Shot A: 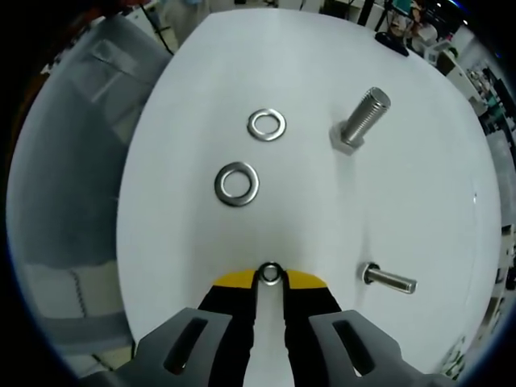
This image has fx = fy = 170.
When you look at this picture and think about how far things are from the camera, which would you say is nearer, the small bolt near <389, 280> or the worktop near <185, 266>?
The closer one is the small bolt.

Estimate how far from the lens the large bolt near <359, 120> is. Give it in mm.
101 millimeters.

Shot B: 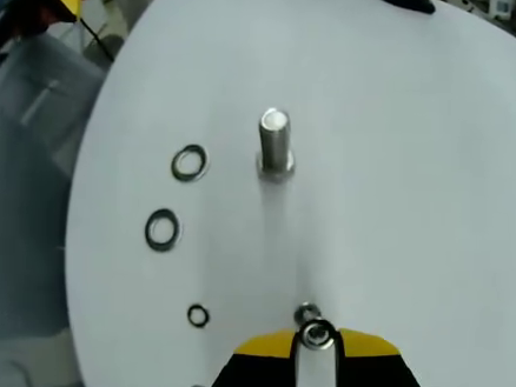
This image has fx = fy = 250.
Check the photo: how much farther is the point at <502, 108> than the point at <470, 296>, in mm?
63 millimeters farther.

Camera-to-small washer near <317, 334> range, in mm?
It's 107 millimeters away.

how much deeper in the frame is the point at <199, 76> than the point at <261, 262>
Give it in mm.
The point at <199, 76> is 68 millimeters farther back.

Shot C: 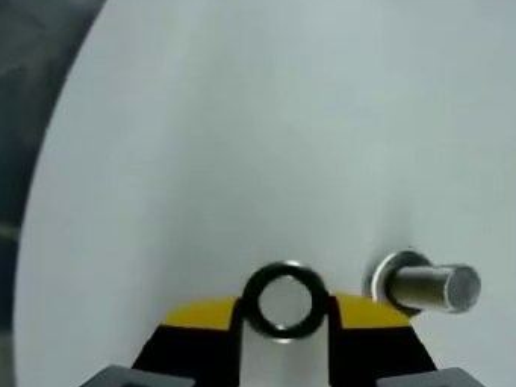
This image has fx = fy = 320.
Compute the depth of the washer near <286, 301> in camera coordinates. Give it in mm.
Approximately 156 millimeters.

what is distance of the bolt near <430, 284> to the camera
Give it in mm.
102 millimeters, roughly.

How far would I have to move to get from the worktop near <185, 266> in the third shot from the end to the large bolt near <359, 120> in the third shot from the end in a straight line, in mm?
Somewhere around 174 millimeters.

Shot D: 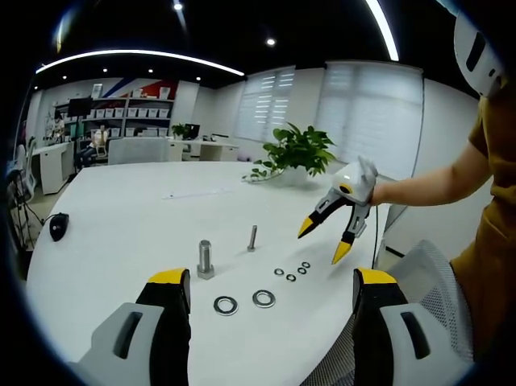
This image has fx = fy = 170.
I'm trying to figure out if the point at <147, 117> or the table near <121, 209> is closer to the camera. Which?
The table near <121, 209> is the nearer one.

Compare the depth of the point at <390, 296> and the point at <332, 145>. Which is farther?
The point at <332, 145> is further away.

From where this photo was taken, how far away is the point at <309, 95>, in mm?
It's about 2543 millimeters away.

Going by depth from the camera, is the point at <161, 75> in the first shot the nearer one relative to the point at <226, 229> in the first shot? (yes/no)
no

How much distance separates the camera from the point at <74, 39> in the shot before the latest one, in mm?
I'd estimate 204 millimeters.

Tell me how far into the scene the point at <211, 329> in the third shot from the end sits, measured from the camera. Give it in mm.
About 167 millimeters from the camera.

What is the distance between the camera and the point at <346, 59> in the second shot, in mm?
The point at <346, 59> in the second shot sits about 241 millimeters away.

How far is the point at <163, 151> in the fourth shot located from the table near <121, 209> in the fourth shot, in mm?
They're about 1109 millimeters apart.

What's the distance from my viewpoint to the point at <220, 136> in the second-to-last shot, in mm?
Approximately 177 millimeters.

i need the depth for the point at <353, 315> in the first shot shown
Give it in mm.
That's 55 millimeters.

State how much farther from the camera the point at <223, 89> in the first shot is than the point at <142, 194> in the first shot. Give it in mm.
by 22 millimeters

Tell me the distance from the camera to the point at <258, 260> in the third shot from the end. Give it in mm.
I'd say 180 millimeters.

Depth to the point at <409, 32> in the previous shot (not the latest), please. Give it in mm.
I'd estimate 192 millimeters.

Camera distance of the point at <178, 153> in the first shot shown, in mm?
I'd say 138 millimeters.

